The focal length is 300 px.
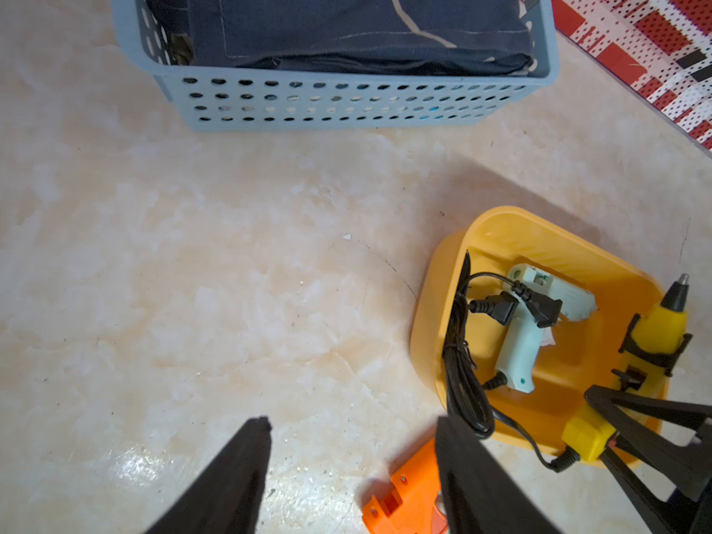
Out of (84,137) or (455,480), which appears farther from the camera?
(84,137)

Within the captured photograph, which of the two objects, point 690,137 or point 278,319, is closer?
point 278,319

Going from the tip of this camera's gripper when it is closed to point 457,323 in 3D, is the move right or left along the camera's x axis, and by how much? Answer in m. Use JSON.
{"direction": "right", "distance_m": 0.078}

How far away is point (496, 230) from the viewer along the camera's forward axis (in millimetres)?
263

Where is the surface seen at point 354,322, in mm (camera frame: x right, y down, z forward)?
(-1, 45, 260)

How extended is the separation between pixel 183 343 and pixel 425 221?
0.225 metres

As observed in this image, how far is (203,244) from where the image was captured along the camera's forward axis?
22.7 cm

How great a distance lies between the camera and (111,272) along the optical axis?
0.209 meters

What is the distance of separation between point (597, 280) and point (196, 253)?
0.380 m

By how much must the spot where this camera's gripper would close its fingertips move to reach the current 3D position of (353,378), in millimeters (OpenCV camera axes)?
(-1, 40, 162)

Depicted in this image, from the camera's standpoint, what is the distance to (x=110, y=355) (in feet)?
0.679

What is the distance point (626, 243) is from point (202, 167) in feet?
1.529

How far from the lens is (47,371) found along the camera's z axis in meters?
0.196

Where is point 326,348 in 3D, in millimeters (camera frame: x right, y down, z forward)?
(-25, 64, 252)

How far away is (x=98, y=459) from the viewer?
0.202 m

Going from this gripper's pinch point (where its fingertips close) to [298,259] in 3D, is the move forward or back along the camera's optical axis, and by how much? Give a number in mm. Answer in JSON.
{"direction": "forward", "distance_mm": 153}

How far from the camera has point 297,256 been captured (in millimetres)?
248

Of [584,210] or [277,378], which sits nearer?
[277,378]

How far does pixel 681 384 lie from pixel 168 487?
56.5cm

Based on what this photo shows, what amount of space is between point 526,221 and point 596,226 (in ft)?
0.585

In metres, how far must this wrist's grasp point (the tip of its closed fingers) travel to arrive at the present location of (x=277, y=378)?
0.160

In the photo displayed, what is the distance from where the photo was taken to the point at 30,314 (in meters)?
0.194

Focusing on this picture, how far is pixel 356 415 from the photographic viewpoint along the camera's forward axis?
0.258m

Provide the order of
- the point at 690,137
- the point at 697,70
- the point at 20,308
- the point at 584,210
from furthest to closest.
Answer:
the point at 690,137
the point at 697,70
the point at 584,210
the point at 20,308

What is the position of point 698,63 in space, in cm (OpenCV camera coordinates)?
(42.1, -23.5, 37.1)

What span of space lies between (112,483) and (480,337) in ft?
1.019

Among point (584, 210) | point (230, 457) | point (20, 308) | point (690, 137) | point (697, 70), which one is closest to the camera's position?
point (230, 457)
